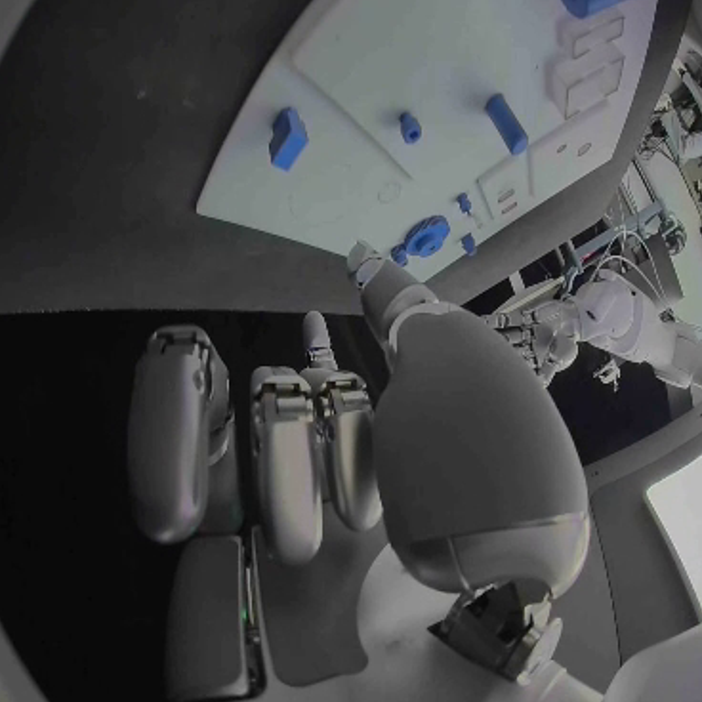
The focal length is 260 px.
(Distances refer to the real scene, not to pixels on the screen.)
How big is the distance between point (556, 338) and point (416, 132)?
0.357m

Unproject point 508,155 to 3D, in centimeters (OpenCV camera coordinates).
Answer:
(15.8, -16.3, 20.1)

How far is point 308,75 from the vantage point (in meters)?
0.098

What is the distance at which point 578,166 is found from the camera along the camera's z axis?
0.227 m

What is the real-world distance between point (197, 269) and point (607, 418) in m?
3.265

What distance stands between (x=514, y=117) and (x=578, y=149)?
18.7 centimetres

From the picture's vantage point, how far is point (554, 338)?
325 millimetres

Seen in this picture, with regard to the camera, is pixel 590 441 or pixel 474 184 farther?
pixel 590 441

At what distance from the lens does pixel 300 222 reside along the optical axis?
215 millimetres

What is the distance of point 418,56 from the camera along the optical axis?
9.9 cm

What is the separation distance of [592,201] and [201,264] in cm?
68.9

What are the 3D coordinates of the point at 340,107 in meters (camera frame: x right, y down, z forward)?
(-0.010, -0.120, 0.131)

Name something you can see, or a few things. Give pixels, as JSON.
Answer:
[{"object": "board", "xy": [449, 58]}]

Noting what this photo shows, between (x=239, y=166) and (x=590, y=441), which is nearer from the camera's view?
(x=239, y=166)

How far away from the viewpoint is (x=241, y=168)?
0.148 metres

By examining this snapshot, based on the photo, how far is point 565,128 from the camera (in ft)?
0.541

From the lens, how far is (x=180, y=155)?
12.4 cm

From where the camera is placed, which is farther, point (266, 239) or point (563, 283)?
point (563, 283)
